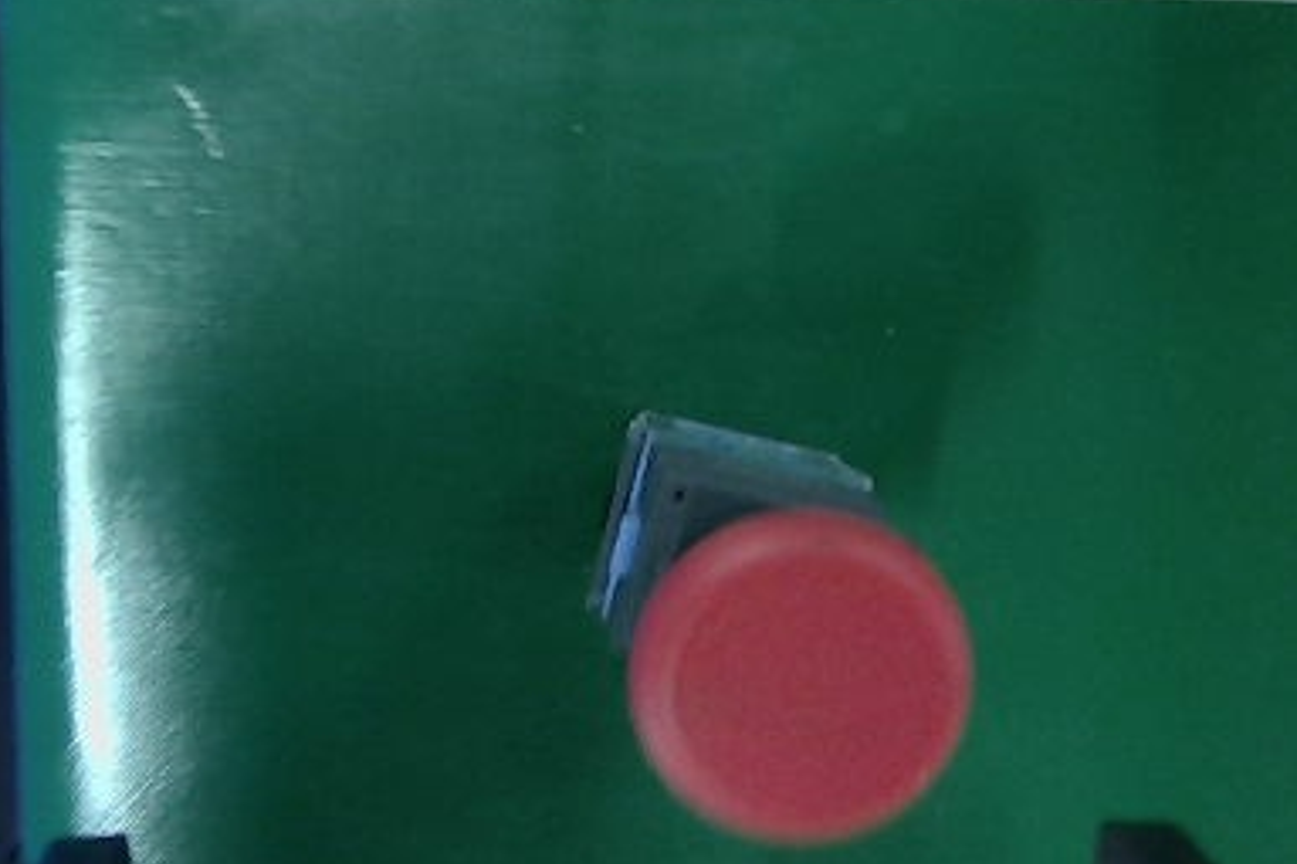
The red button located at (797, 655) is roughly 41 mm across.
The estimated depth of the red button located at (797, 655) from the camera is 189 mm.
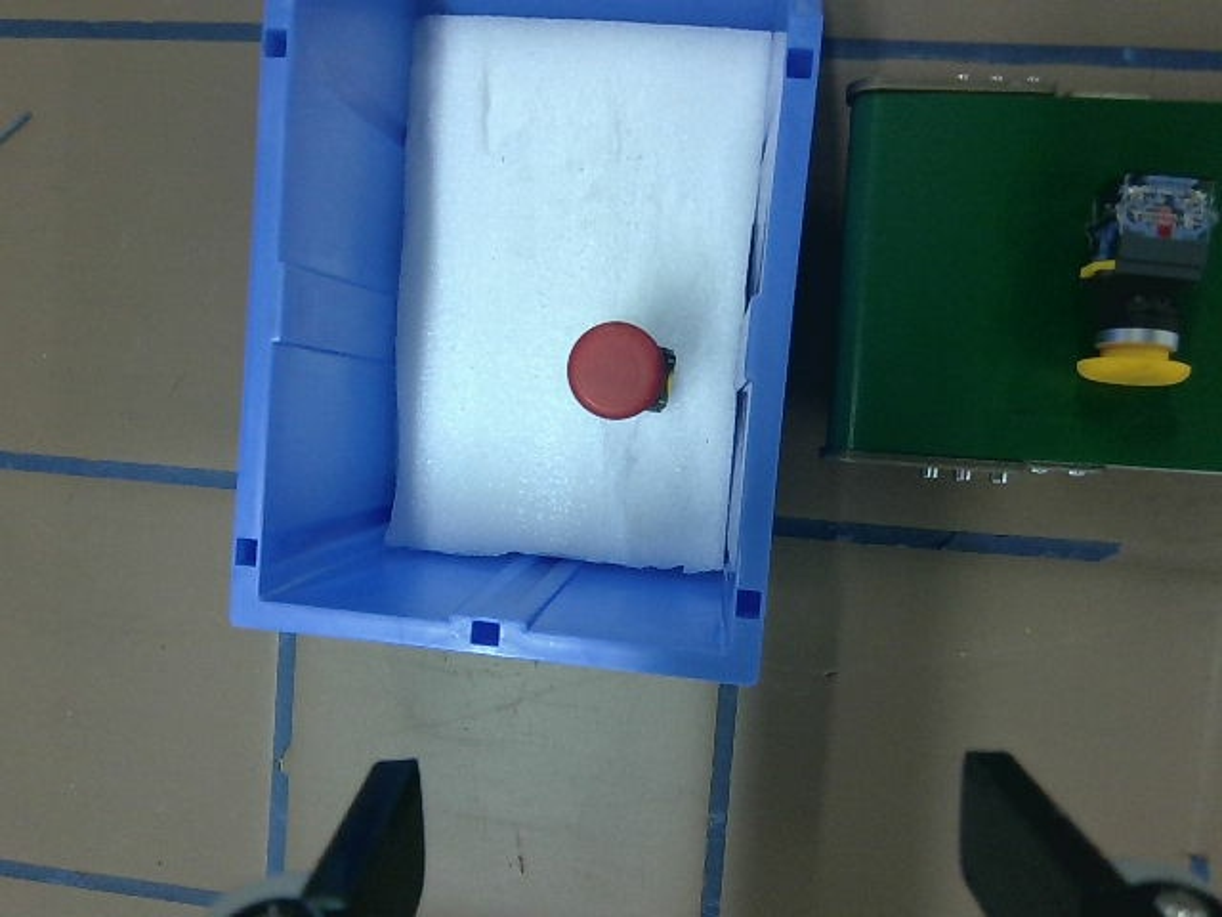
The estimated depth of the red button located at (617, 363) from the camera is 344 mm.
